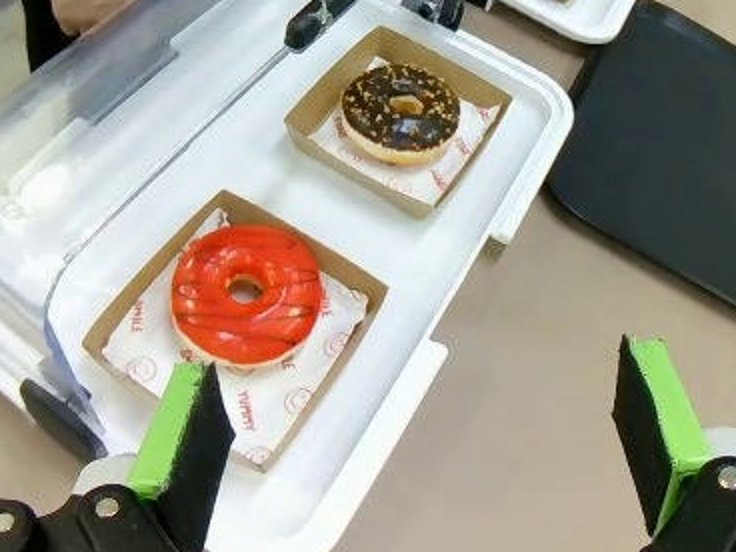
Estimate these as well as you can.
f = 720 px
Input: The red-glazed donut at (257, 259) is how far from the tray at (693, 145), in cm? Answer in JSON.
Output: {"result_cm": 43.2}
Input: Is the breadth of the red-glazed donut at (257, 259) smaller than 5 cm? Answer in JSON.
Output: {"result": false}
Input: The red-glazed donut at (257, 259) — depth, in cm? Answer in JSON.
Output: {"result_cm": 43.4}
